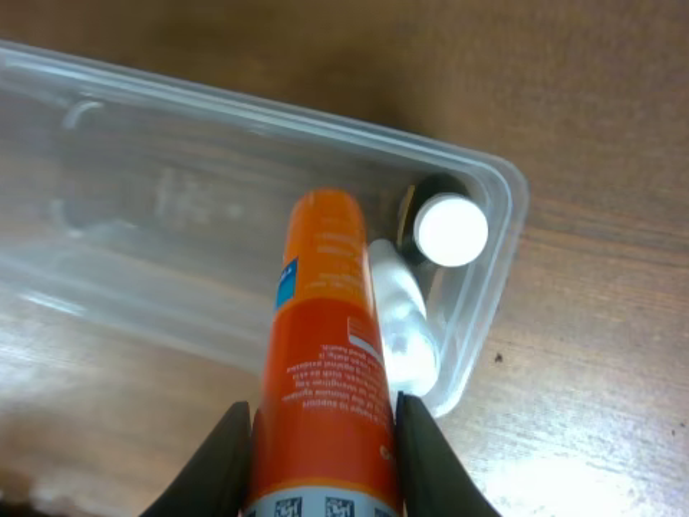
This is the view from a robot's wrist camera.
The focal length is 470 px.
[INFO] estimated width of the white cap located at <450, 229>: 3.1 centimeters
